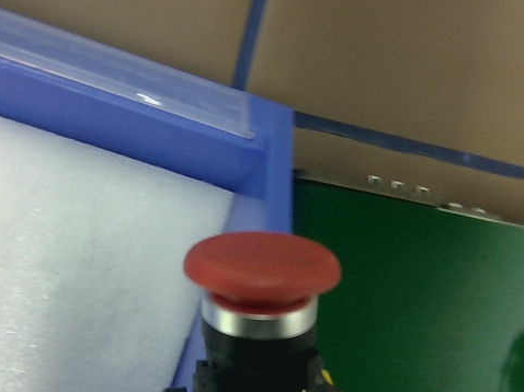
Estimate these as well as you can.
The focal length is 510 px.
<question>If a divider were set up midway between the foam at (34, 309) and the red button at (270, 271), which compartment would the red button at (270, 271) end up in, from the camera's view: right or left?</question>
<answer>right</answer>
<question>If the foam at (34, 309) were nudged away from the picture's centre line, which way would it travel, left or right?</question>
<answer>left</answer>
